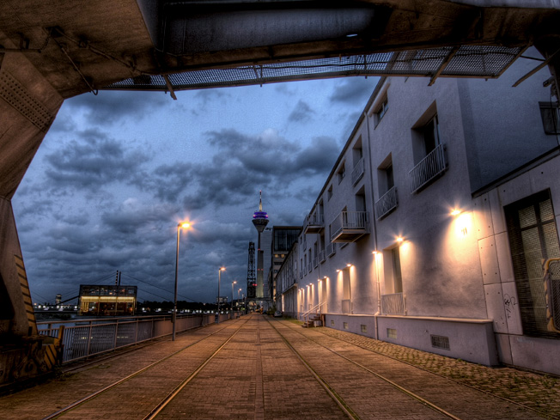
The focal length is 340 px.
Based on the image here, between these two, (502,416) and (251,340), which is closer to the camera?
(502,416)

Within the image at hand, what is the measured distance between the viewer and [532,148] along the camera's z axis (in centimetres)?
1134

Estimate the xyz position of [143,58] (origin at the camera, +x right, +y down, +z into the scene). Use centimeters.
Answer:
(-284, -314, 700)

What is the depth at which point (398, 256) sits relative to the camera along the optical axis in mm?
17337

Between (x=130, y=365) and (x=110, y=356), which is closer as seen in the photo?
(x=130, y=365)

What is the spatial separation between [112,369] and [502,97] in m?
14.8

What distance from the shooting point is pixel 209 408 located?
5.99 m

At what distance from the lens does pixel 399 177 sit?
16.4 metres

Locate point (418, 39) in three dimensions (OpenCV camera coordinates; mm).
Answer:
(2803, -3469, 7155)

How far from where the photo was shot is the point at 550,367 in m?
7.95

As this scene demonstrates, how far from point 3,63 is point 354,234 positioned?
18433 mm

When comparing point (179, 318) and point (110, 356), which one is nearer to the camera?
point (110, 356)

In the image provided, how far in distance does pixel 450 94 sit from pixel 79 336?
15015mm

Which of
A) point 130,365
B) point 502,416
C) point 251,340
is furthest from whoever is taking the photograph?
point 251,340

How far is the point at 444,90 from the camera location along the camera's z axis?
12661mm

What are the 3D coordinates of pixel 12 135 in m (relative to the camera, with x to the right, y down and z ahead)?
(-5.39, -1.50, 6.61)

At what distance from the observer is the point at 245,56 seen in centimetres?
717

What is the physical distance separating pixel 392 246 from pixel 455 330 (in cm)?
639

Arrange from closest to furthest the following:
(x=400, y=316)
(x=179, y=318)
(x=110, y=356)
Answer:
(x=110, y=356) < (x=400, y=316) < (x=179, y=318)

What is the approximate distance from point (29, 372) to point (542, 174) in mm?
12862

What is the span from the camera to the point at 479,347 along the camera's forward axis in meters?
9.90

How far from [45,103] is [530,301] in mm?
12293

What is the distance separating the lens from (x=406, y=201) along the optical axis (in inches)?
613
